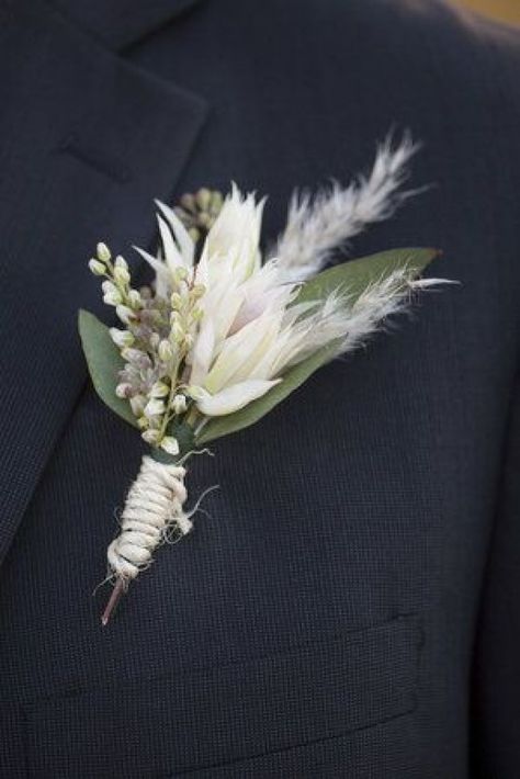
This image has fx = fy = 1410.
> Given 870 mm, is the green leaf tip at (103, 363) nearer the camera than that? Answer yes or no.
Yes.
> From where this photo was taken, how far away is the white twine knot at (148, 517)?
342 mm.
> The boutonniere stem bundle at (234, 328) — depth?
343 mm.
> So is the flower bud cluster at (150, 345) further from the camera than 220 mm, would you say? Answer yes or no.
Yes.
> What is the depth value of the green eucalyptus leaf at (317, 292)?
355 mm.
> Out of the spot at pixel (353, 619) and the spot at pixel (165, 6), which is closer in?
The spot at pixel (353, 619).
